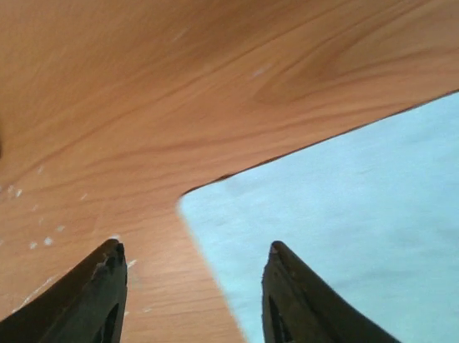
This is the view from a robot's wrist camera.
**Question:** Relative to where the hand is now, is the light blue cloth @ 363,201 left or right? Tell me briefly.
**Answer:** Right.

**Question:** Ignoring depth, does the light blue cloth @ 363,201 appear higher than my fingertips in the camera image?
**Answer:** Yes.

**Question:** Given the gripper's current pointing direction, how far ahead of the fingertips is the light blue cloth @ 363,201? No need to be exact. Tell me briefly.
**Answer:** Around 47 mm forward.

